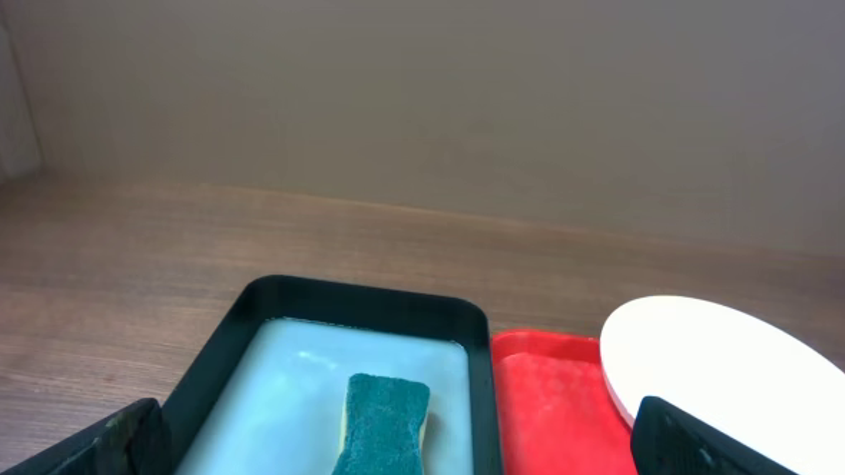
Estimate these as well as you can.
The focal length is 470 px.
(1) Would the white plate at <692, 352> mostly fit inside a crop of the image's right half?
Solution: yes
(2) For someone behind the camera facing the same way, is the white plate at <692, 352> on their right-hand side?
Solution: yes
